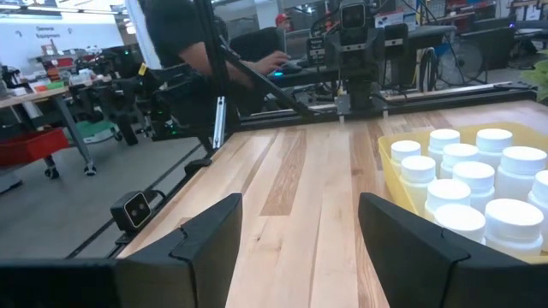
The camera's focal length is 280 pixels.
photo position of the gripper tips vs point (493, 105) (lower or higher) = lower
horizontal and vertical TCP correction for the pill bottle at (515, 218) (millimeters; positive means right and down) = (+175, +65)
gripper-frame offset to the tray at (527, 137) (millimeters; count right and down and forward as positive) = (+317, +48, +249)
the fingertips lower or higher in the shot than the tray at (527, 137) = lower
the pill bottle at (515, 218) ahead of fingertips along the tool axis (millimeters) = 88
